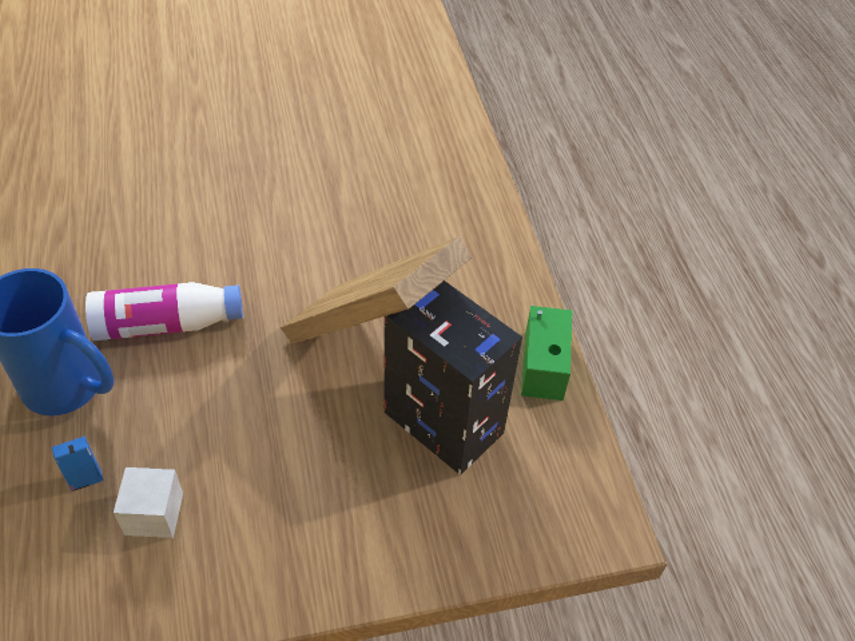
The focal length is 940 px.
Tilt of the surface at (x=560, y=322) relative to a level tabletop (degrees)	0°
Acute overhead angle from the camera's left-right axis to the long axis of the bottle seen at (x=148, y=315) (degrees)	9°
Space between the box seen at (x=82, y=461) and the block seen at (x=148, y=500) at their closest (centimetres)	2.8 centimetres
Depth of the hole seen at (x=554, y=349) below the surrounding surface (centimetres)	0.8 centimetres
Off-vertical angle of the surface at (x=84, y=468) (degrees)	0°
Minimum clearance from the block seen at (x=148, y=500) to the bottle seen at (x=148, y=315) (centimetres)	14.4 centimetres
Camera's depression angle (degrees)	52°
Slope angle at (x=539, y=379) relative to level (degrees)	90°
